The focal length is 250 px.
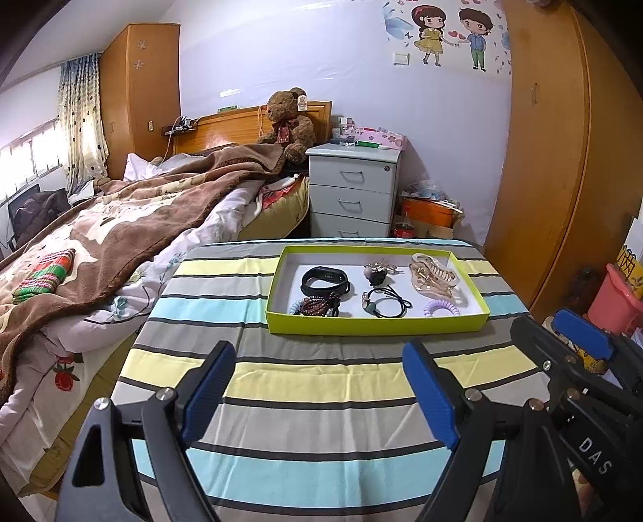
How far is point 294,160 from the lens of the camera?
3.559 feet

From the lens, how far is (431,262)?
0.344 meters

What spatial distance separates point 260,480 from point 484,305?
31.9 cm

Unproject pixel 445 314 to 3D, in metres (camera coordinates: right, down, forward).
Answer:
(0.173, 0.051, 0.302)

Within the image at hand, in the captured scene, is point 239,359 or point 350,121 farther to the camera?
point 350,121

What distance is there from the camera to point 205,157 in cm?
114.1

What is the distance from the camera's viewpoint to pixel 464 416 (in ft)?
0.204

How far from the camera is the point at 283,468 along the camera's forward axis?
6.24 inches

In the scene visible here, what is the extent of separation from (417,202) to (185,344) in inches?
48.62

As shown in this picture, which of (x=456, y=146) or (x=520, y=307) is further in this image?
(x=456, y=146)

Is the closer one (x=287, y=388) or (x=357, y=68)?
(x=287, y=388)

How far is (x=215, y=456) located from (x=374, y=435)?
0.144m

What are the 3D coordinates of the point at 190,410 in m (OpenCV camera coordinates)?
(-0.041, 0.043, 0.063)

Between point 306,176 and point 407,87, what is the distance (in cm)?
82.2

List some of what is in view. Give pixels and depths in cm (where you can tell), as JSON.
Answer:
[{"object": "black band", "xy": [325, 280]}, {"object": "dark charm", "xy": [378, 273], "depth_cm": 34.6}, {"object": "tray", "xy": [378, 324], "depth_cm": 26.3}, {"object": "purple coil", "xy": [441, 304], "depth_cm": 30.9}, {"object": "striped cloth", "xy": [322, 378], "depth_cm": 23.6}, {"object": "black hair tie", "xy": [386, 302]}]

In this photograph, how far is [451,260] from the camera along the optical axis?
369 mm

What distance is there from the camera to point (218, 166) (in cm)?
109.2

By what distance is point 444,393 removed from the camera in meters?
0.072
